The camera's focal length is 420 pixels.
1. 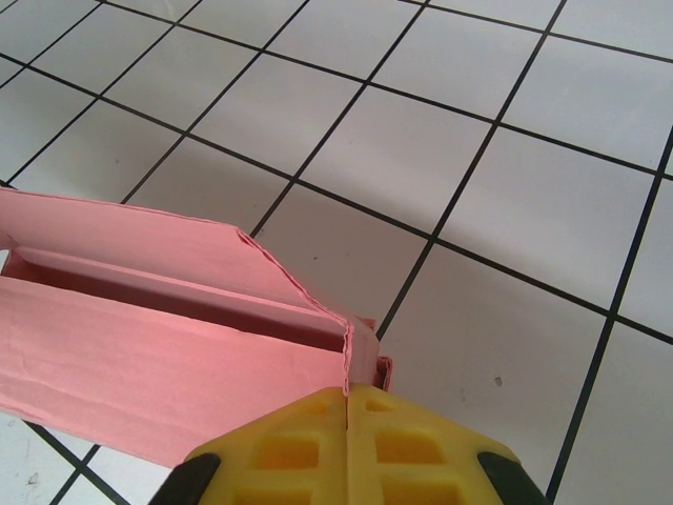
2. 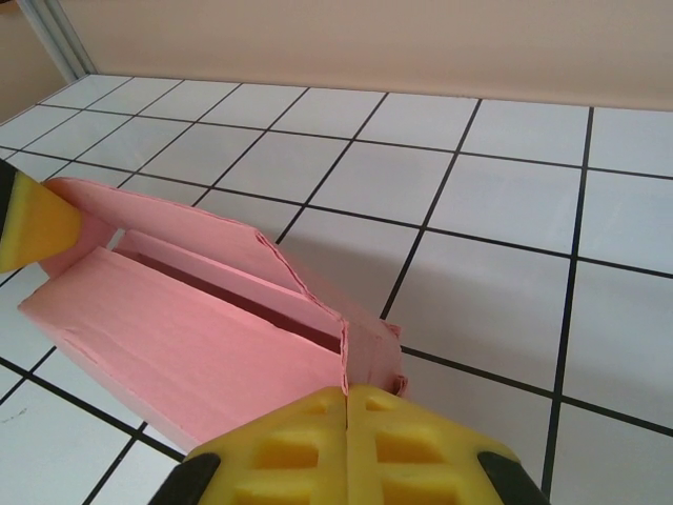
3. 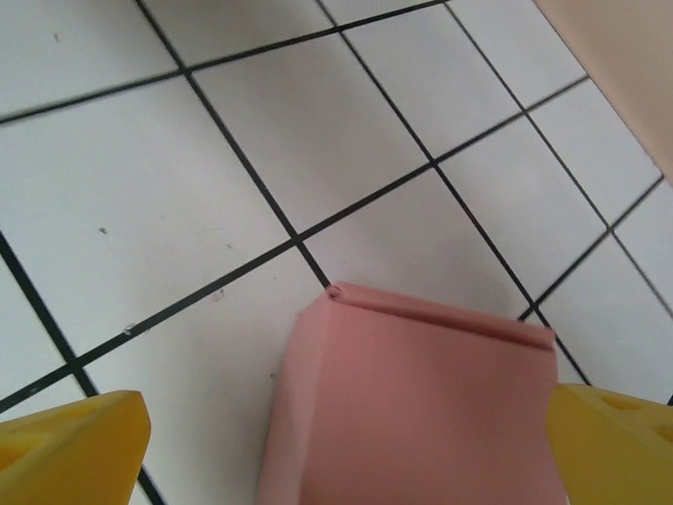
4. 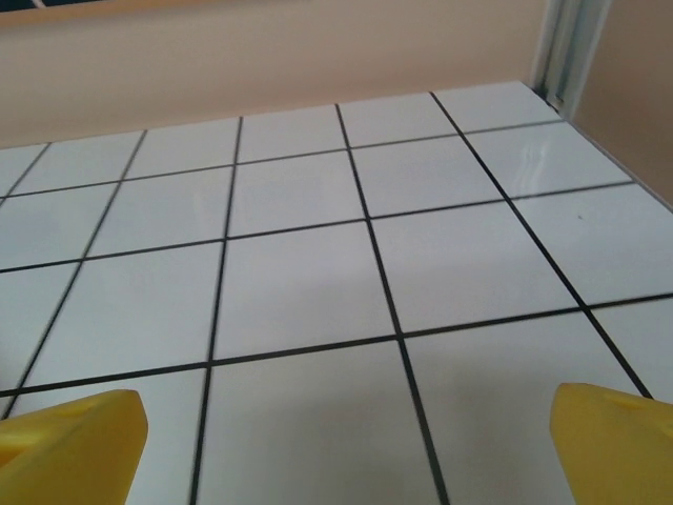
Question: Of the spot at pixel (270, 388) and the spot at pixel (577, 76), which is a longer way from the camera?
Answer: spot at pixel (577, 76)

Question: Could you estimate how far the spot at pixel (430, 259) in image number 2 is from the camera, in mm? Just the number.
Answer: 282

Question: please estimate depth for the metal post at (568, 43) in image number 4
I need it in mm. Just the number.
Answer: 421

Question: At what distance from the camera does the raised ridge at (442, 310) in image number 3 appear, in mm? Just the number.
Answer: 161

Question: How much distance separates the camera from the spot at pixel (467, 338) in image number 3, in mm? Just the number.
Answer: 159

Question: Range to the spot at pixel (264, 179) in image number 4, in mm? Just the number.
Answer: 339

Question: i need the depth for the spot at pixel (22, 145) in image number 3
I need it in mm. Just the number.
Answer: 164

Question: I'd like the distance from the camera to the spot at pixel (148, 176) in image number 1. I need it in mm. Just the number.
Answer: 297

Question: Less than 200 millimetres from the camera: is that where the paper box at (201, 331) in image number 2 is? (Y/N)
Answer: Y.

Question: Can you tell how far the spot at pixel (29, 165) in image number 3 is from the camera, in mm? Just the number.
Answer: 162

